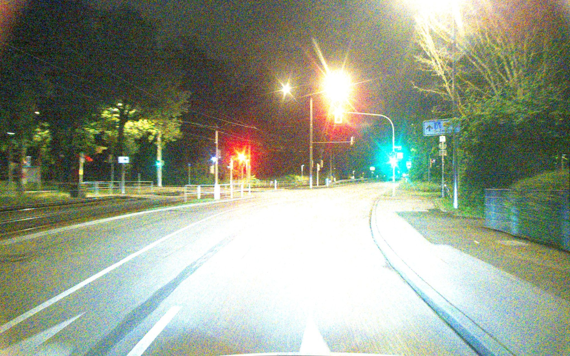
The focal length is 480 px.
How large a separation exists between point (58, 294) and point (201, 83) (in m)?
65.4

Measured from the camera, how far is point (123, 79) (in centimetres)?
4354

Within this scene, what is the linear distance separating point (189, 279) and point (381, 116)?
28900 millimetres

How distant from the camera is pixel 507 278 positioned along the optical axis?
6.81 meters

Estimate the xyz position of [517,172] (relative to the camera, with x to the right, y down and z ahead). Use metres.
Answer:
(8.81, -0.09, 18.52)

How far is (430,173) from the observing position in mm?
56021

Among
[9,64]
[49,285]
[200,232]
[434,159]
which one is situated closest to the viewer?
[49,285]

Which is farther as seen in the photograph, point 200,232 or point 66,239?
point 200,232

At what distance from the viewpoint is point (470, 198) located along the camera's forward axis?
71.1 feet

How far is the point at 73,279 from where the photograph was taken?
7.03 m

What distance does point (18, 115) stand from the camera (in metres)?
24.6

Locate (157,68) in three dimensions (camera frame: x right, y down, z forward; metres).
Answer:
(-11.03, -8.44, 39.93)

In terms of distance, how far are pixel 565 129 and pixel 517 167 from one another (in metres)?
2.14

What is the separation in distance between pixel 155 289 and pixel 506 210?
9.13 meters

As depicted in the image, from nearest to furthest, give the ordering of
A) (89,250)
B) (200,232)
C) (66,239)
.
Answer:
1. (89,250)
2. (66,239)
3. (200,232)

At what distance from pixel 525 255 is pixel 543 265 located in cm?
117

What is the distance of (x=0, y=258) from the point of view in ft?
28.8

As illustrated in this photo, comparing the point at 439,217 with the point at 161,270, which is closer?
the point at 161,270

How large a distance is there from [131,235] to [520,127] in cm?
1363

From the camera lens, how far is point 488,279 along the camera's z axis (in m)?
6.75

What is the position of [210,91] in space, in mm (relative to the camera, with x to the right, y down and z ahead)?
(-11344, -11421, 68976)

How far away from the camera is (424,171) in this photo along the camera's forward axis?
57.0 m

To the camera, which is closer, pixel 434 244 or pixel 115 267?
pixel 115 267
